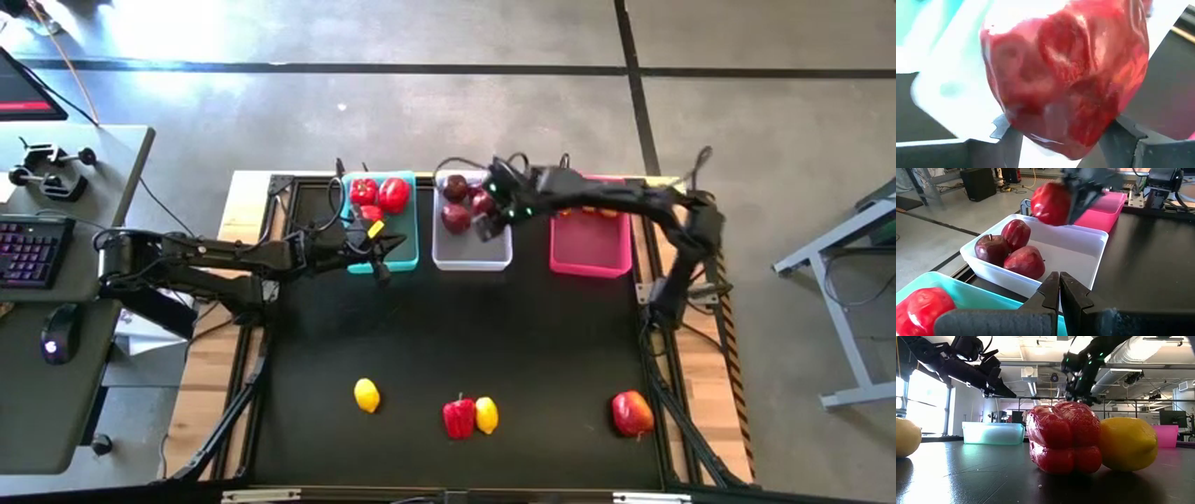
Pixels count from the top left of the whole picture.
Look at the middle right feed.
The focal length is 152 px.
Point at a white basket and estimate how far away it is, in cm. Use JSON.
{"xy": [1092, 254], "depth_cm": 36.1}
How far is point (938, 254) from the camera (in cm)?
179.3
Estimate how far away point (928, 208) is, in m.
2.945
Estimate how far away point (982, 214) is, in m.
2.663
